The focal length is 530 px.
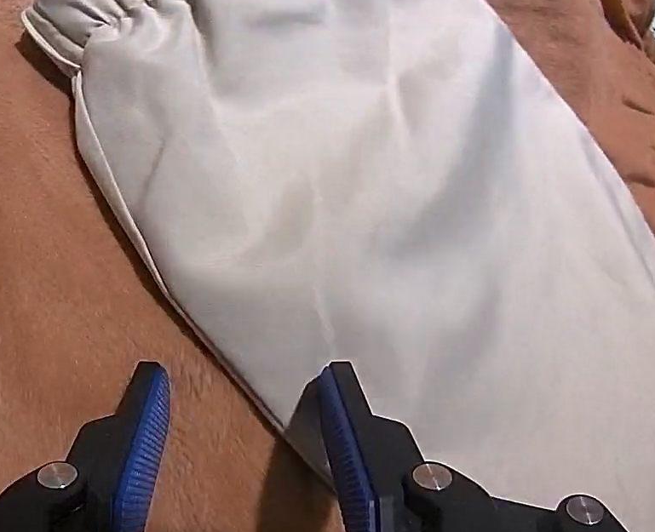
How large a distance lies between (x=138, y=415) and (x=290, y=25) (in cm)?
12.6

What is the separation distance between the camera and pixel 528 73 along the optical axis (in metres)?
0.22

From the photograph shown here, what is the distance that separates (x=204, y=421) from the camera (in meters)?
0.11

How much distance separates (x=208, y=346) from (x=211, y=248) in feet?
0.07

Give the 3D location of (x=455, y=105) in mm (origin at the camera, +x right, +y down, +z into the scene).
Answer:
(46, -55, 173)

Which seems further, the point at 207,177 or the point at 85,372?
the point at 207,177

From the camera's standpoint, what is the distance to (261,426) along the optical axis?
11.5 centimetres

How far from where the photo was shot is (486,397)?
14.9 centimetres

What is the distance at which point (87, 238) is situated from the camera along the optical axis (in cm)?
11.3

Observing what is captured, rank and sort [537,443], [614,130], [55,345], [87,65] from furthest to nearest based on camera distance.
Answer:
[614,130] → [537,443] → [87,65] → [55,345]

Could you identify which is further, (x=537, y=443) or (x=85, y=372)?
(x=537, y=443)

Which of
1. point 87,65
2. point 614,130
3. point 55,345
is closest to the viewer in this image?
point 55,345

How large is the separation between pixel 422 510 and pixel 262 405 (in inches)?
2.09

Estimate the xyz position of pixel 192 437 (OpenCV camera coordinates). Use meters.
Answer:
(-0.028, 0.037, 0.105)

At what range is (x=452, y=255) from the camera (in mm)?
155

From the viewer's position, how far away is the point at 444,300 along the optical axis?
0.15 meters

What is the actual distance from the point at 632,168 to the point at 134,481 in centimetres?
32.9

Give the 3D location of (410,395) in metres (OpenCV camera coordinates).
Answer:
(0.022, 0.034, 0.134)

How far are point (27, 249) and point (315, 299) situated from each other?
6.9cm

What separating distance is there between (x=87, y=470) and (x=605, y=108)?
1.104ft

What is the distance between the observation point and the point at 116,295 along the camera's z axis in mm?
111

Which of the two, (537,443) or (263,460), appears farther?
(537,443)

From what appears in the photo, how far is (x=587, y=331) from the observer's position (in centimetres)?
18.6
